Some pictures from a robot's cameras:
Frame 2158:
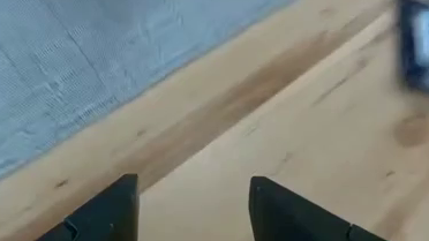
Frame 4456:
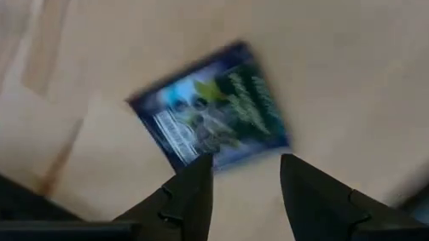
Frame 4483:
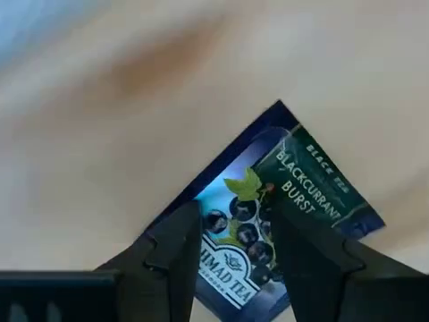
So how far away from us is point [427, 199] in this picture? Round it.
about 4 in
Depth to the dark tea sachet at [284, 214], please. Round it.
about 4 in
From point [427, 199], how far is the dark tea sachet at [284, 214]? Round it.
about 2 in
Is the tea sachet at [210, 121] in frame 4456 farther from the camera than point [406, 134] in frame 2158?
no
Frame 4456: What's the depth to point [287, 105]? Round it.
about 6 in
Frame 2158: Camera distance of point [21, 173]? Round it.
about 6 in
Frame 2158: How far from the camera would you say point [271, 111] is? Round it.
about 8 in
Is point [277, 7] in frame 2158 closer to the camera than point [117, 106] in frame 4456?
no
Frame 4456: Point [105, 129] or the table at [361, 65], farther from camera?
point [105, 129]
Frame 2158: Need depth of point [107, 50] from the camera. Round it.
about 7 in
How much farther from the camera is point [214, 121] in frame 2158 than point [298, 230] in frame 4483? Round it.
4 in
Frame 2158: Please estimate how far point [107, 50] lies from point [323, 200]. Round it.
about 5 in
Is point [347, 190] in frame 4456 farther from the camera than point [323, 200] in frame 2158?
no
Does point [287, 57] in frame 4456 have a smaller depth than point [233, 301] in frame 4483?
no
